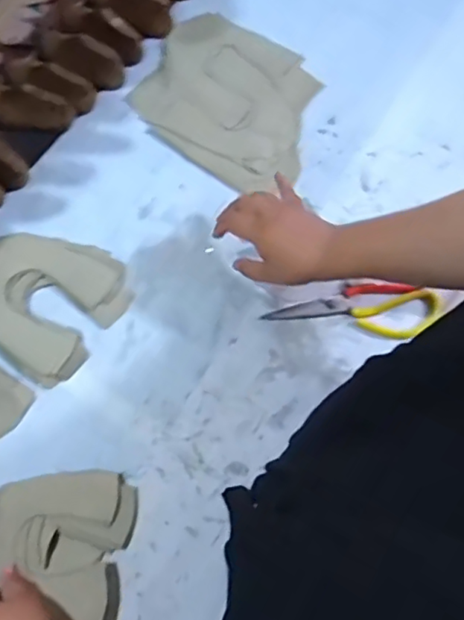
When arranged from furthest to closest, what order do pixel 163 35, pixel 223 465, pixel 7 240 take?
pixel 163 35 > pixel 7 240 > pixel 223 465

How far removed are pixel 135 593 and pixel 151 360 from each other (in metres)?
0.255

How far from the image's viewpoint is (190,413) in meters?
0.650

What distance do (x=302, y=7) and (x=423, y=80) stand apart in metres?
0.209

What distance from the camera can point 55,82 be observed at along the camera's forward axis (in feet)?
2.394

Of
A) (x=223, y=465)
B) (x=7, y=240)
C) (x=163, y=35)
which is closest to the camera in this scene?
(x=223, y=465)

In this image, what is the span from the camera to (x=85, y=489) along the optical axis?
1.990 feet

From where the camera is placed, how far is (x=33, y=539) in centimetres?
57.9

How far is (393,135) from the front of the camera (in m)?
0.784

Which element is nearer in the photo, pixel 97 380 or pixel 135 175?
pixel 97 380

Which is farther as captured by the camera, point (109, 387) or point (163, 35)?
point (163, 35)

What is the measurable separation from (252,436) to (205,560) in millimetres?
144

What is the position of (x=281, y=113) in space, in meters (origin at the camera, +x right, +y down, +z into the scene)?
(0.068, -0.270, 0.791)

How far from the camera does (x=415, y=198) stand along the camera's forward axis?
765 millimetres

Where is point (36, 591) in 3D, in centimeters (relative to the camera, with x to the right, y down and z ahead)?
(-19.8, 28.4, 55.0)

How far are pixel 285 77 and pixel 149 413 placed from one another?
20.17 inches

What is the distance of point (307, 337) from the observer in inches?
27.09

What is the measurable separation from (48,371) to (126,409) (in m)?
0.103

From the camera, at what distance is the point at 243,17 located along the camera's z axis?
842 millimetres

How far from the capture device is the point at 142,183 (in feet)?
2.456

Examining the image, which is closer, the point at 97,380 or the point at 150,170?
the point at 97,380

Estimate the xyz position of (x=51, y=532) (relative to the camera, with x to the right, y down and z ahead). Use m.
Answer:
(-0.194, 0.238, 0.585)

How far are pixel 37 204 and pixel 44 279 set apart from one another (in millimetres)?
113
